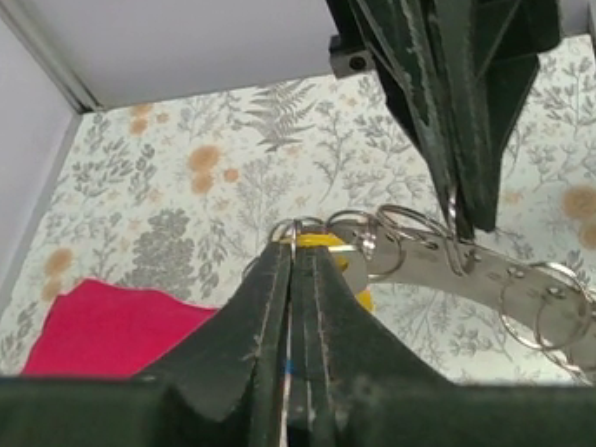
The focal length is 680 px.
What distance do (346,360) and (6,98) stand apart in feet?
3.030

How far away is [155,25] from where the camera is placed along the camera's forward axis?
90.5cm

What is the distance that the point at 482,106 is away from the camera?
0.174 m

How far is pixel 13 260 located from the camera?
876 millimetres

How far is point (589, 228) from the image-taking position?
2.099ft

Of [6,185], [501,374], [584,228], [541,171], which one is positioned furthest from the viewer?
[6,185]

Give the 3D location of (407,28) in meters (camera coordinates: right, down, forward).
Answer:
(0.028, -0.050, 0.171)

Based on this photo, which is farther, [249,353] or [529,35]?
[529,35]

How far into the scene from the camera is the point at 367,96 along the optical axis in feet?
2.735

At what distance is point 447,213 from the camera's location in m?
0.167

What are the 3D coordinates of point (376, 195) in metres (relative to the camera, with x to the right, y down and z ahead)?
(0.086, -0.031, 0.742)

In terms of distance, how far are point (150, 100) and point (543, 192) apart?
0.611 metres

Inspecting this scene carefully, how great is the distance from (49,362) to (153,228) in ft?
0.626

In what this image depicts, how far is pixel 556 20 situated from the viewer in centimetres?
21.0

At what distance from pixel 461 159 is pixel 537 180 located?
562 mm

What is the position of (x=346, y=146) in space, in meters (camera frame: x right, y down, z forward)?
(0.058, -0.091, 0.797)

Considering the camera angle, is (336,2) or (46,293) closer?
(336,2)

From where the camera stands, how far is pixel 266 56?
93.1cm

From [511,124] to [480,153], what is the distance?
39mm

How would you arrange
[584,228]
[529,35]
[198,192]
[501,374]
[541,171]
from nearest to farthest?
[529,35] < [501,374] < [584,228] < [541,171] < [198,192]

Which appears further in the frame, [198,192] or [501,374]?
[198,192]

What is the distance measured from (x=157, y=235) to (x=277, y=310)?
2.395 feet

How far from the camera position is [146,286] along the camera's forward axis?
0.777 meters
